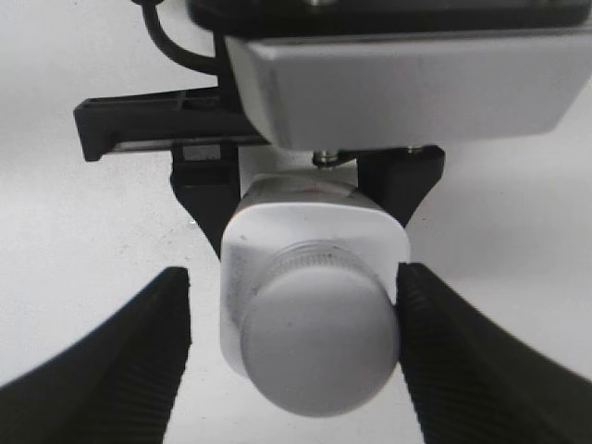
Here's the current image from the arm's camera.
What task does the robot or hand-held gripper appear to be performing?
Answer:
Grasping a bottle
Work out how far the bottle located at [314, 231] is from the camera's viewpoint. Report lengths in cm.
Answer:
The camera sees the bottle located at [314, 231] at a depth of 12.8 cm.
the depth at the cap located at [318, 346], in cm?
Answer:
Measured from the camera, the cap located at [318, 346] is 10.6 cm away.
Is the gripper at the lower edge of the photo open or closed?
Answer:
The gripper is open.
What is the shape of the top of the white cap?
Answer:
Round
